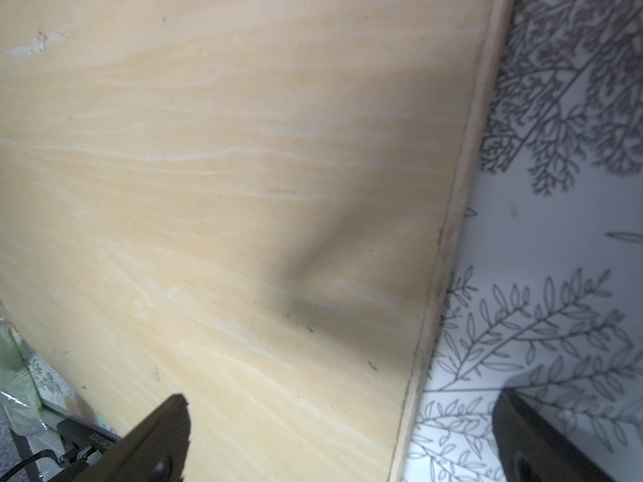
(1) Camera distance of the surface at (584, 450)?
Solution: Roughly 85 millimeters from the viewpoint.
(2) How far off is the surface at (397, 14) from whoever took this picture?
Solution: About 80 millimeters.
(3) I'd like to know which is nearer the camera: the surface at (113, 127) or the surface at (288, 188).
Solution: Closer: the surface at (288, 188)
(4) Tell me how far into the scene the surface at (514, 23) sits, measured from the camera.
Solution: 70 millimeters, roughly.
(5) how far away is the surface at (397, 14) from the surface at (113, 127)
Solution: Straight line: 147 millimeters.
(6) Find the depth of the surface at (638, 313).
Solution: Roughly 71 millimeters from the viewpoint.
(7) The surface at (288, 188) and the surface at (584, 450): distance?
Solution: Just about 112 millimeters.
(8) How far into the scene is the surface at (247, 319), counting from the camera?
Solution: Somewhere near 145 millimeters.
